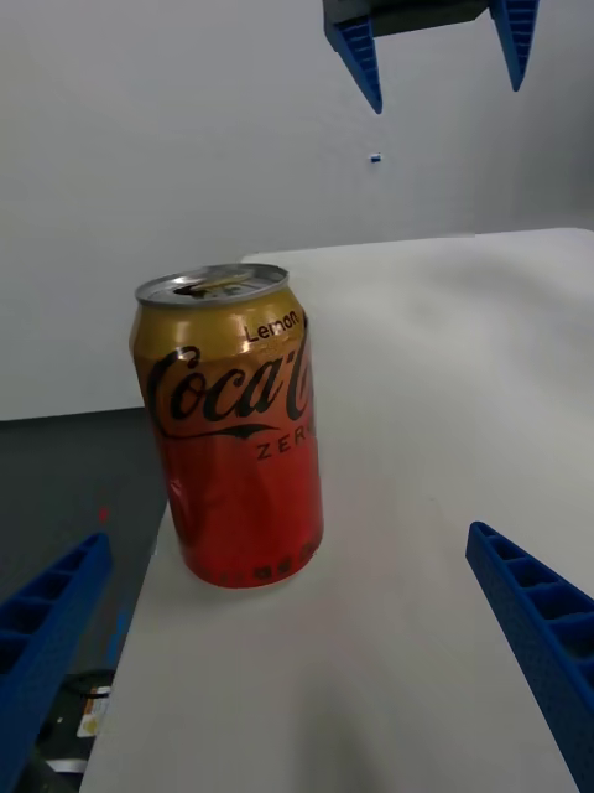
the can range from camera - 153 millimeters
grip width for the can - 58 millimeters
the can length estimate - 127 millimeters
